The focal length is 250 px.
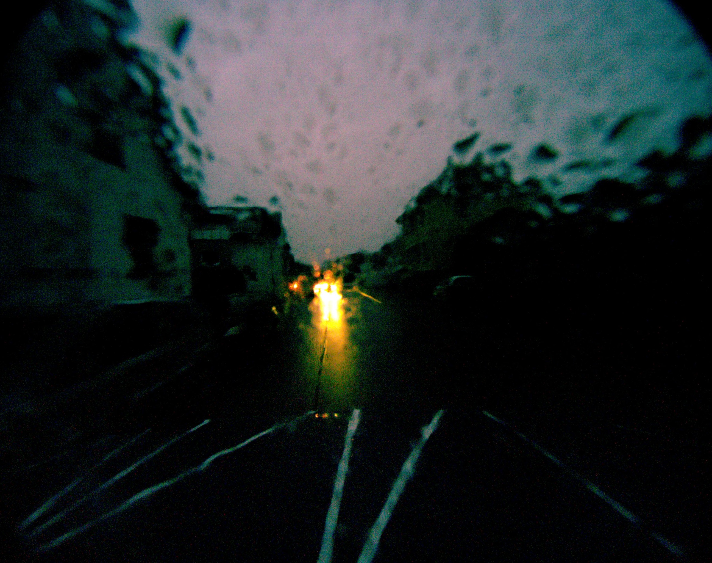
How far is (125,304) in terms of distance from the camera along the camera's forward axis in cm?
641

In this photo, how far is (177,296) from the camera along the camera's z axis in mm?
8582

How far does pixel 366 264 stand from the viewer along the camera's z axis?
2727 inches

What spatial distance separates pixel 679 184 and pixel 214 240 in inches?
1309

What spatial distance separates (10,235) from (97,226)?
169 centimetres

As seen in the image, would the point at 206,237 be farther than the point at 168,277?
Yes

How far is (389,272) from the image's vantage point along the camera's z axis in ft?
128

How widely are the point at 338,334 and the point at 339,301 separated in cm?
1284

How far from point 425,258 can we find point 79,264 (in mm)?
17921

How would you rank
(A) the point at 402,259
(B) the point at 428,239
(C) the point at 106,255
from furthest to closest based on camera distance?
1. (A) the point at 402,259
2. (B) the point at 428,239
3. (C) the point at 106,255

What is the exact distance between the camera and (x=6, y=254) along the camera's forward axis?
4.08 meters

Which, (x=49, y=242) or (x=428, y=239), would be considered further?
(x=428, y=239)

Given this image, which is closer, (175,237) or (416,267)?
(175,237)

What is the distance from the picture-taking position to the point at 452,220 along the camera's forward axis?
17852 mm

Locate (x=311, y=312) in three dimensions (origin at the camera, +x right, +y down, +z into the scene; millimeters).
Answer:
(-2660, 1670, 14568)

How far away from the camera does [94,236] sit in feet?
18.4

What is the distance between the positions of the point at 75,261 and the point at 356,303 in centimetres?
1371

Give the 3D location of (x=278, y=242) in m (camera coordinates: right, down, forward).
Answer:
(-8.78, -4.62, 27.88)

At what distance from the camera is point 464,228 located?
17921mm

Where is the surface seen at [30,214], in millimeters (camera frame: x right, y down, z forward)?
(-5793, -1244, 4429)

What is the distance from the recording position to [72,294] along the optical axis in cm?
510

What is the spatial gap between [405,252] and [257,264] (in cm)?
1545

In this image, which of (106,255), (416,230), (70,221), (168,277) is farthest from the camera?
(416,230)
